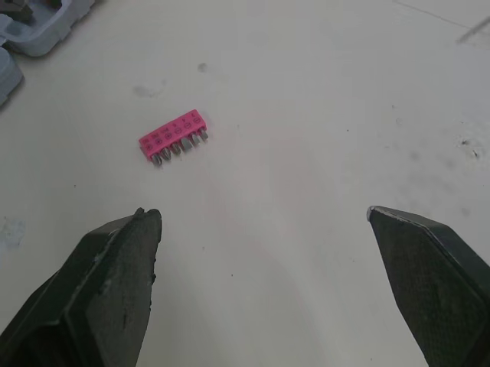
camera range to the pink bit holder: 20.1 cm
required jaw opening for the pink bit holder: 2.0 cm
